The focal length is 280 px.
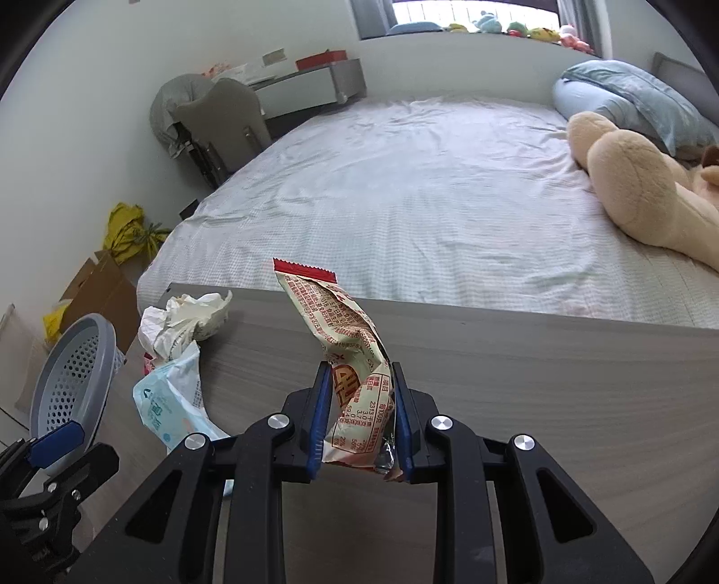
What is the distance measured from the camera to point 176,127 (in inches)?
37.54

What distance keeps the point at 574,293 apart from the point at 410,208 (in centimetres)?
28.5

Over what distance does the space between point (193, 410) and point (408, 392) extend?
0.400 feet

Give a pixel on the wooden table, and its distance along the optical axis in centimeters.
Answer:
(539, 382), 13.2 centimeters

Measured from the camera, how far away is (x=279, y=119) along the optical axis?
1.15 meters

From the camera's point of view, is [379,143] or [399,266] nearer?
[399,266]

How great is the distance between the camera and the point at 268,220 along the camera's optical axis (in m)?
0.50

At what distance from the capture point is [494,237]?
13.84 inches

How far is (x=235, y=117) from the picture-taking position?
2.938 ft

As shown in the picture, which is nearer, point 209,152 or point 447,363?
point 447,363

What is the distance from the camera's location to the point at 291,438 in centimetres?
7.3

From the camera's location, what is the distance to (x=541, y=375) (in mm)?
134

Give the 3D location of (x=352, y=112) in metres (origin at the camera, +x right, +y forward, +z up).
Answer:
(-0.035, 1.033, 0.846)

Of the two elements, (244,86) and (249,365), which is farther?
(244,86)

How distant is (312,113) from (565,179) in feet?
4.16

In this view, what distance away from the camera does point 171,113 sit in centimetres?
86.8

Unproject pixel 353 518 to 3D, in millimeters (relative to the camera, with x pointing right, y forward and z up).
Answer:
(-3, 109, -112)

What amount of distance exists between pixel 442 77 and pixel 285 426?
1.64 metres
